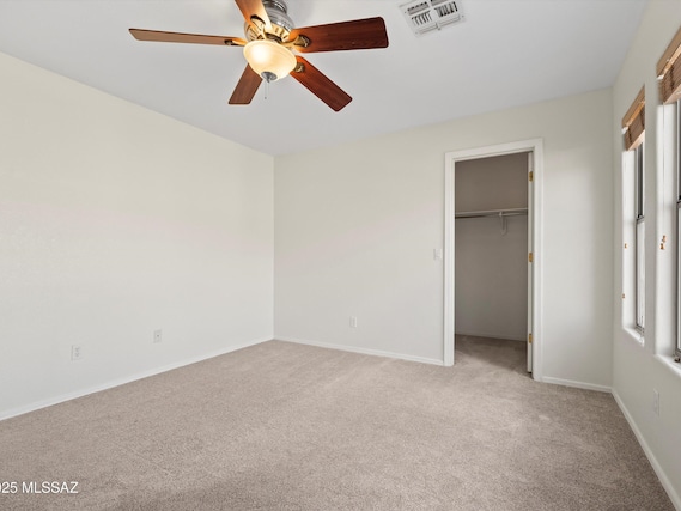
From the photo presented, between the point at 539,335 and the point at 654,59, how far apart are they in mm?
2185

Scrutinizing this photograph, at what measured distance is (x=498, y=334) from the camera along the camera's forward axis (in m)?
4.58

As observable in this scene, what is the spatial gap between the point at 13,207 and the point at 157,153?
123 cm

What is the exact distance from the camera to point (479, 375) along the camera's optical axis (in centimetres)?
314

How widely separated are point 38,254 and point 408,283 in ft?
10.7

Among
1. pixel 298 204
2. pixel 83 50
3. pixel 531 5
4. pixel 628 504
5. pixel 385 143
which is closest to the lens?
pixel 628 504

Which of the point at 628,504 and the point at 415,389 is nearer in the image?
the point at 628,504

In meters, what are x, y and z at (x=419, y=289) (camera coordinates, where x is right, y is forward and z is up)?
(0.88, 3.63, -0.37)

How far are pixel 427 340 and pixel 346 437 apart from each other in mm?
1737

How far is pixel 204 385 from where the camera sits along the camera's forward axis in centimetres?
302

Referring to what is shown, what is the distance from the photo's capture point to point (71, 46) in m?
2.38

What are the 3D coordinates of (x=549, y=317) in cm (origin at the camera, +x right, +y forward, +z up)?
(190, 294, -56)

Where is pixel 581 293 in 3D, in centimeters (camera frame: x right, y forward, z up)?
(210, 280, -33)

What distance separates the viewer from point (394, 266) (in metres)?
3.80

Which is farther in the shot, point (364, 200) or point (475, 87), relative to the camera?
point (364, 200)

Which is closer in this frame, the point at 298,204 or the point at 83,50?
the point at 83,50

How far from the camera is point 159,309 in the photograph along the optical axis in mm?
3450

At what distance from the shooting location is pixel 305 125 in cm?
364

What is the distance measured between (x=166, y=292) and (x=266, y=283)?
1.37 metres

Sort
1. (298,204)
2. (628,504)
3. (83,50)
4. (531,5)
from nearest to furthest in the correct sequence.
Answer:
(628,504)
(531,5)
(83,50)
(298,204)

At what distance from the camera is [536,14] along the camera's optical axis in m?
1.90

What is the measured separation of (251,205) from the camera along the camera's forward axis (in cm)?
446

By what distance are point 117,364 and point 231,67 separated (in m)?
2.73
